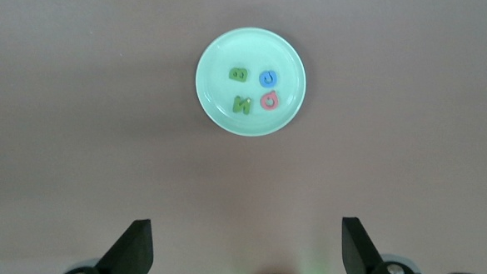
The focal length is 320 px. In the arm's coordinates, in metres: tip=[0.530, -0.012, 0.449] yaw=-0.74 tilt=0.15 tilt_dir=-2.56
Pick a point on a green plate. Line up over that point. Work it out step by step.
Green plate: at (250, 72)
Where the gripper would land: (268, 75)
Gap right in the picture ~ -0.032 m
Gap up in the picture ~ 0.006 m
Picture right, in the arm's axes = (cos(yaw), sin(yaw)) = (cos(-0.74), sin(-0.74)) = (0.738, -0.674)
Picture up, in the arm's axes = (-sin(yaw), cos(yaw)) = (0.674, 0.738)
Move = gap right * picture right + gap up * picture up = -0.032 * (0.738, -0.674) + 0.006 * (0.674, 0.738) = (-0.020, 0.026) m
Goal = tip + move = (0.530, -0.012) + (-0.020, 0.026) = (0.510, 0.014) m
Length of the move = sqrt((-0.020)**2 + 0.026**2) = 0.033 m
Lined up already (within 0.02 m)? 0.033 >= 0.02, so no
